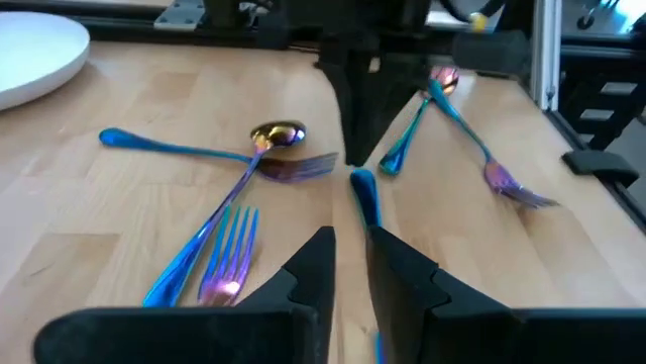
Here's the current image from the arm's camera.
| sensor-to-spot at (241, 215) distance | 9.0 inches |
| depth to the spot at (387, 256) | 3.2 inches |
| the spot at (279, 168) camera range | 10.4 inches |
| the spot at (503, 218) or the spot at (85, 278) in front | the spot at (85, 278) |
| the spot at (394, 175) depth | 10.5 inches |
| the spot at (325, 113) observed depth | 12.7 inches |
